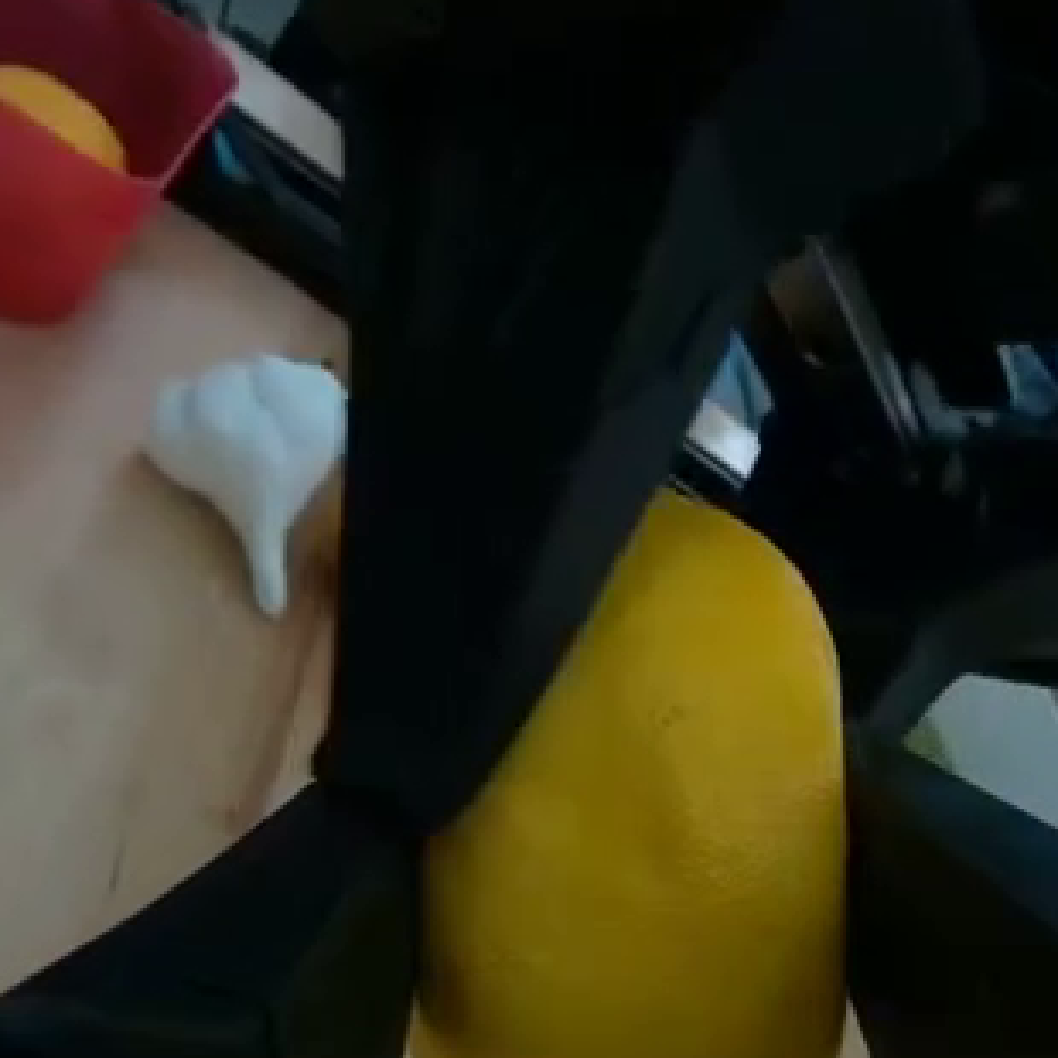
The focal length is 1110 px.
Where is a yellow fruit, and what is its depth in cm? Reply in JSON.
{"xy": [629, 1018], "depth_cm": 8.6}
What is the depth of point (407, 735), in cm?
8.7
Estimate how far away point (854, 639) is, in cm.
14.3
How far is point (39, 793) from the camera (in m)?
0.254
